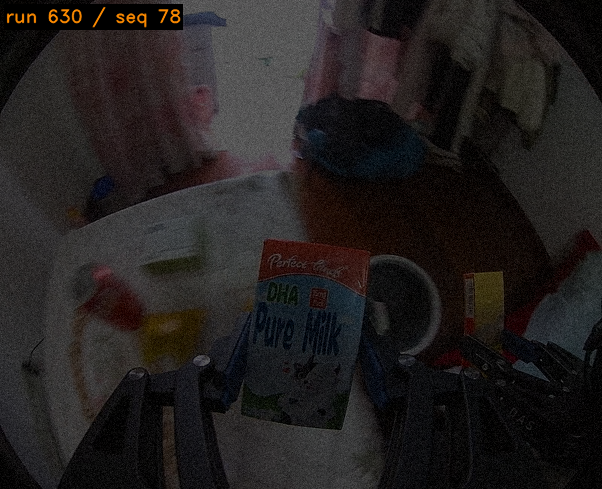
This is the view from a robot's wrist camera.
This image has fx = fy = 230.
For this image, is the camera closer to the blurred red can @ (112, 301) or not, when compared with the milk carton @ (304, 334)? No
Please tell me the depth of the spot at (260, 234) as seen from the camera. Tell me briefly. It's about 355 mm away.
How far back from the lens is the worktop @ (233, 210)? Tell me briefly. Maybe 375 mm.
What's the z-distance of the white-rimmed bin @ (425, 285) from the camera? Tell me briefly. About 546 mm.
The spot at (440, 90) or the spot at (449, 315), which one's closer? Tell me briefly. It looks like the spot at (449, 315) is nearer.
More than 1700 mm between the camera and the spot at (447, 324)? No
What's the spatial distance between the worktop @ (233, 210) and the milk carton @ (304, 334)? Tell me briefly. Looks like 326 mm.
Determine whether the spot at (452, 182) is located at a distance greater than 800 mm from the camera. Yes
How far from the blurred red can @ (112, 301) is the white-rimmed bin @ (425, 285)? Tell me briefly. My estimate is 644 mm.
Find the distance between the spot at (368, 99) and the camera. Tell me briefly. Around 975 mm.
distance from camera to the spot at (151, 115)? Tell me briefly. The spot at (151, 115) sits about 717 mm away.
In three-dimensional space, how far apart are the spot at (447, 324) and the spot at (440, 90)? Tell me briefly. 1276 mm
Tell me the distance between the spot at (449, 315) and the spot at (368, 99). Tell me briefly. It's about 1100 mm.
